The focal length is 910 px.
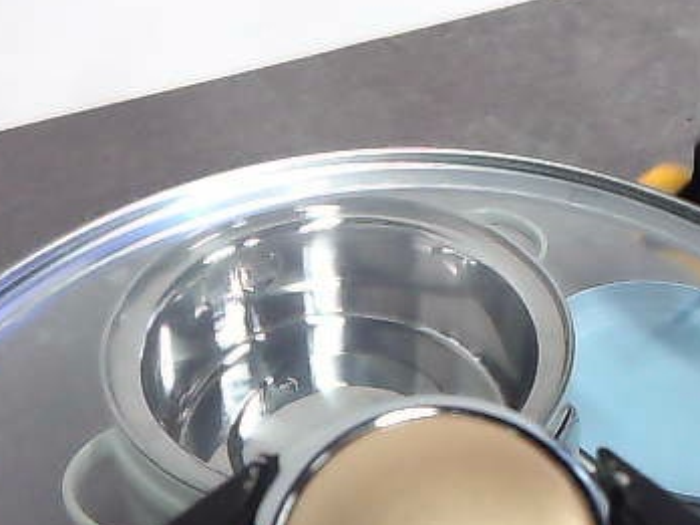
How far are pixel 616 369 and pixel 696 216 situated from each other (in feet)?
1.373

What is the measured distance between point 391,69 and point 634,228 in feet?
2.480

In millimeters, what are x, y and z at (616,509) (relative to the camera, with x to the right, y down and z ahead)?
(32, 30, 108)

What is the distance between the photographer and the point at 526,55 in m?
0.961

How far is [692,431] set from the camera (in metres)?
0.567

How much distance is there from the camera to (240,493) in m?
0.115

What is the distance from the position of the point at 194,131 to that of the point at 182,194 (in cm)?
67.1

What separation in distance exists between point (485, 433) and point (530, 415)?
0.093 metres

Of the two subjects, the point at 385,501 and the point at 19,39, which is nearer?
the point at 385,501

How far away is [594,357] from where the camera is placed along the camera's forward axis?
2.015ft

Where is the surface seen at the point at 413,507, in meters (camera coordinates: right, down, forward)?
(0.007, 0.028, 0.103)

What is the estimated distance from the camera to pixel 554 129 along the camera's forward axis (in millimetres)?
849

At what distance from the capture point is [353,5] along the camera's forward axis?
966 mm

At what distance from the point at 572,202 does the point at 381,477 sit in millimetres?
125

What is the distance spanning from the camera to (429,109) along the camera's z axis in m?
0.882

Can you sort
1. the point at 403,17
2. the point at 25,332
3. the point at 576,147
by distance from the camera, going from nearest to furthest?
the point at 25,332 < the point at 576,147 < the point at 403,17

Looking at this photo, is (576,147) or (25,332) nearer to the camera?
(25,332)

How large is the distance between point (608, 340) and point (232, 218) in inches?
18.05

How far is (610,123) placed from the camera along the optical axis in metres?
0.856

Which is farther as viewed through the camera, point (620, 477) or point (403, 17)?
point (403, 17)

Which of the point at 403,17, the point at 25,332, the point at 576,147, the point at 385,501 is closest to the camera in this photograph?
the point at 385,501

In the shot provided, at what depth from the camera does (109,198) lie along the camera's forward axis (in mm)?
783

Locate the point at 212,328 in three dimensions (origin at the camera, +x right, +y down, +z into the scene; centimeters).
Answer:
(-3.0, 1.5, 20.6)
